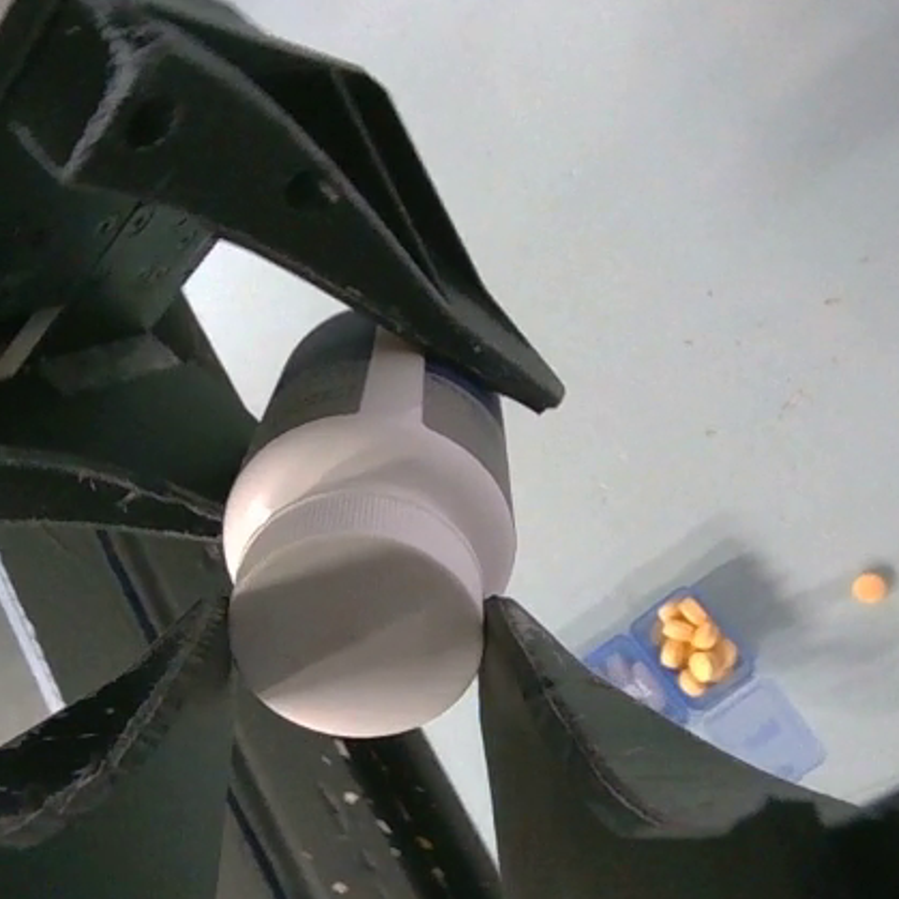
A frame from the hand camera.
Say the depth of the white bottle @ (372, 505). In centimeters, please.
13.4 cm
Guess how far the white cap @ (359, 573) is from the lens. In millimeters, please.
131 mm
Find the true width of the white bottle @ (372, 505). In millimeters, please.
47 mm
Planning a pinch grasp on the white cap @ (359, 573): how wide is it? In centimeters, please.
3.6 cm
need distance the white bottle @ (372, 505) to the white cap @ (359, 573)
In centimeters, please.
1.0 cm
